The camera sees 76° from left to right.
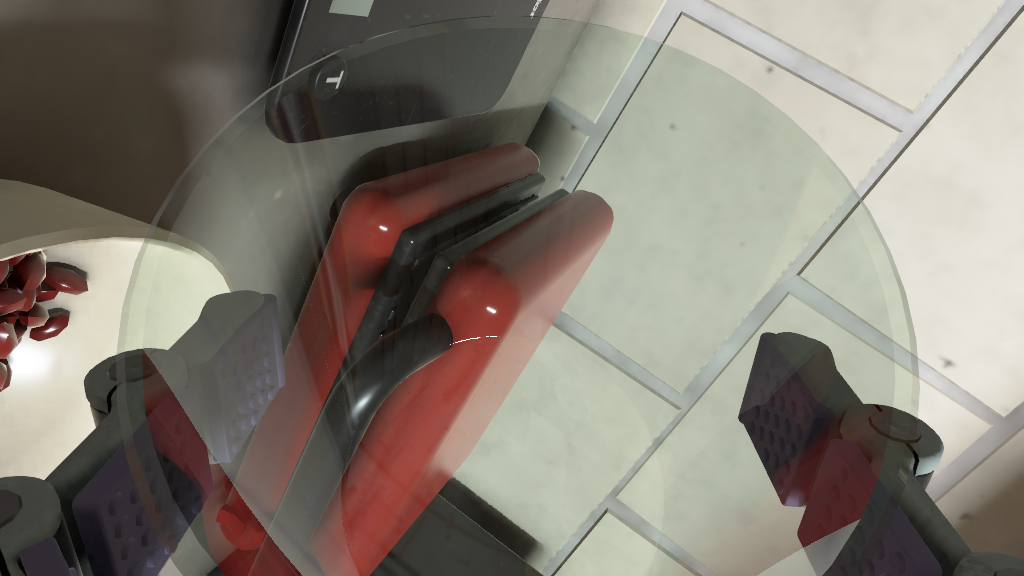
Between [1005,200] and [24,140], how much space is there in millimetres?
588

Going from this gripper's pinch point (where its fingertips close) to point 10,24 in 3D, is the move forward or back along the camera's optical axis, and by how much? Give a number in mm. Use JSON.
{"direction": "forward", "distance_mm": 20}

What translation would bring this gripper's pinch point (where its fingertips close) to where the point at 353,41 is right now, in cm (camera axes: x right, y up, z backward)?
(-6.2, 11.1, -11.3)

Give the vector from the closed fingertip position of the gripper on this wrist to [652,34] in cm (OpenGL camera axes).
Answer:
(11.7, 22.8, -40.6)

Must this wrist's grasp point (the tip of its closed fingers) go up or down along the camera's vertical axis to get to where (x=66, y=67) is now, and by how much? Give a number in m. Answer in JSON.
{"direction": "up", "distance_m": 0.076}

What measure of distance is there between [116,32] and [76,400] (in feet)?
0.383

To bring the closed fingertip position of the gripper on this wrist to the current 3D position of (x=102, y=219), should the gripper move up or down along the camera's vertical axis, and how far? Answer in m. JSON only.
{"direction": "up", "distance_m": 0.030}

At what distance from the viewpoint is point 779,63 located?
516 mm

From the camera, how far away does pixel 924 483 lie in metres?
0.105

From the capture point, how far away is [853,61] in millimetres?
495

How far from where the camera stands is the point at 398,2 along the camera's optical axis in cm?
26.2

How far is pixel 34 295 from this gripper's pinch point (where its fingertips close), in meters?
0.138

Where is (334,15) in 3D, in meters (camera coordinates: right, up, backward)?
(-0.064, 0.098, -0.233)

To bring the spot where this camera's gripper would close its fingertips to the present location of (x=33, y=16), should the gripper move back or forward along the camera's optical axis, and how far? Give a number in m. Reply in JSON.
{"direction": "forward", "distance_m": 0.024}

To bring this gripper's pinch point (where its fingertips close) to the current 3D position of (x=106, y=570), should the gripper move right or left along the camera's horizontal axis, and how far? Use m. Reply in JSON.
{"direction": "left", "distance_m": 0.056}

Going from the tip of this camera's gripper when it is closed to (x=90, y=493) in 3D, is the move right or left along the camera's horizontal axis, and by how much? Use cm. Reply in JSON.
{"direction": "left", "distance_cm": 5.5}

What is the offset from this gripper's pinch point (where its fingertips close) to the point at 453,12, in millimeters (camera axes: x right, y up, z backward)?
(-28, 145, -166)

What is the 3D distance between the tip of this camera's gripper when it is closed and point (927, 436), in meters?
0.075

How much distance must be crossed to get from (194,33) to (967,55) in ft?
1.675

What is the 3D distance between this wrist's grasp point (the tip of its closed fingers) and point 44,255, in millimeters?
137
